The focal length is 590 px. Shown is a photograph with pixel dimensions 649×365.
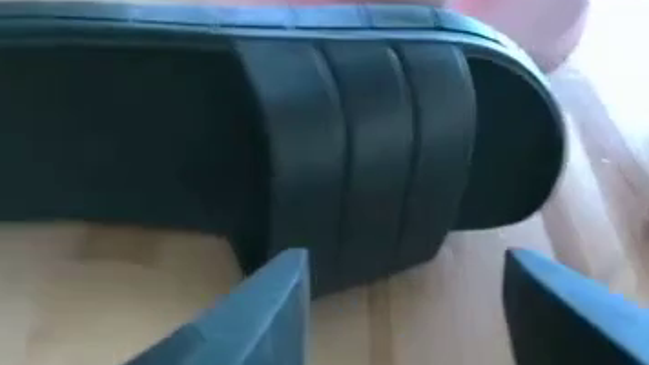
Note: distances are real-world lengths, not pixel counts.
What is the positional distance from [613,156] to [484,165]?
16.3 centimetres

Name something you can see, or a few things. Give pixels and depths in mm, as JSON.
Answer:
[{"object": "black slide", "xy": [203, 135], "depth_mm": 210}]

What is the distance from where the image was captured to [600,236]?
30.5 centimetres

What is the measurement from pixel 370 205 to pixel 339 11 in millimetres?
69

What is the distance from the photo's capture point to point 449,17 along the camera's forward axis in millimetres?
214

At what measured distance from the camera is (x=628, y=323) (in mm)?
73

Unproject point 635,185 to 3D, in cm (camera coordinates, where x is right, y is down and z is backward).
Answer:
(18.4, 0.2, -33.8)

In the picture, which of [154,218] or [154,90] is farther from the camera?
[154,218]

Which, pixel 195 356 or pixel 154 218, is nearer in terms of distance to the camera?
pixel 195 356

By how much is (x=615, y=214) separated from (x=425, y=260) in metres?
0.148

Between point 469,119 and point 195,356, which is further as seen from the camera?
point 469,119

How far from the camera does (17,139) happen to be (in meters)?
0.201

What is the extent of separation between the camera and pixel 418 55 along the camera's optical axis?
200 millimetres

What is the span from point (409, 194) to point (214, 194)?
0.248 feet

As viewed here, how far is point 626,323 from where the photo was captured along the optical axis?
0.073 meters

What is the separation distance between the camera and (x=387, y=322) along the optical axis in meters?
0.243

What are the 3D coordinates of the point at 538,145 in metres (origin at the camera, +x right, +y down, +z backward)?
(0.083, -0.015, -0.224)

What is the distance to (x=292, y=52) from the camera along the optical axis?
0.625 ft
